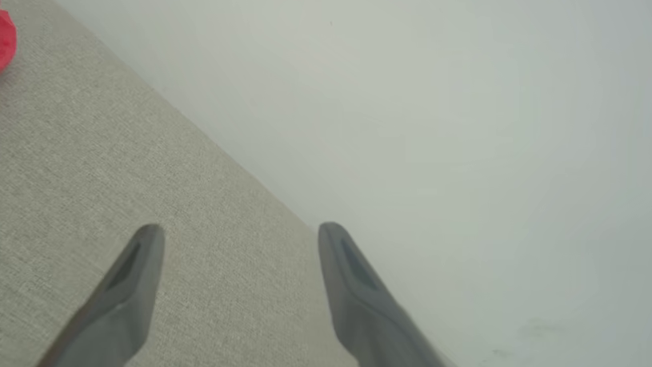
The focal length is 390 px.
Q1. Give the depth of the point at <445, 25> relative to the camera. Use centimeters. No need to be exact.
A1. The camera is 57 cm from the point at <445, 25>.

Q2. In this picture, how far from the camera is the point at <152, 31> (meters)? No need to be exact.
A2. That's 0.54 m.

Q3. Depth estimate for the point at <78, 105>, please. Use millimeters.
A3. 287 mm, roughly.

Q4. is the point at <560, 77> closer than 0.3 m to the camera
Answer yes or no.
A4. No

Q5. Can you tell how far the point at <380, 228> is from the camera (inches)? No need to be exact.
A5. 28 in, roughly.

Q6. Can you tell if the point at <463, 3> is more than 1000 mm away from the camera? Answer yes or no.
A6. No

